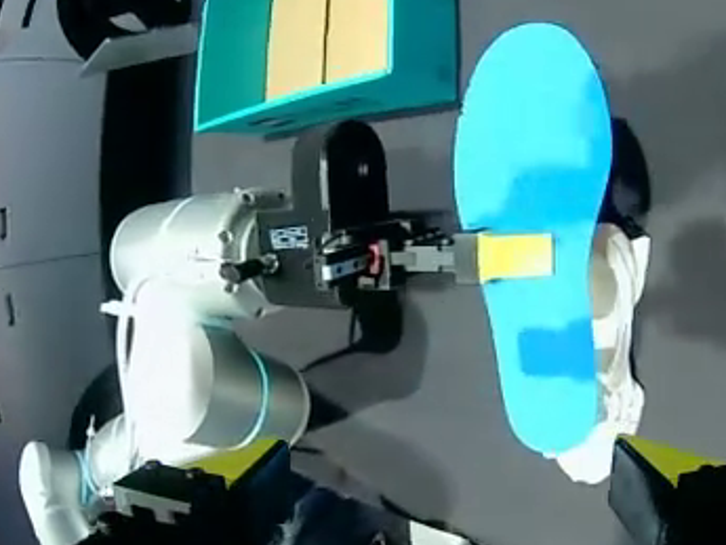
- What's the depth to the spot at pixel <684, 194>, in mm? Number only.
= 351
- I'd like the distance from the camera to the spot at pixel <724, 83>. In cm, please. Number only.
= 30.2
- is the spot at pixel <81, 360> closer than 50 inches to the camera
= no
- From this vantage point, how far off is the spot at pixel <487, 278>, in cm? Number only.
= 21.8
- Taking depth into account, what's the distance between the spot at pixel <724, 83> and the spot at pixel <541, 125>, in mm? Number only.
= 289
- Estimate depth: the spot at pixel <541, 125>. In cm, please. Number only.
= 21.6
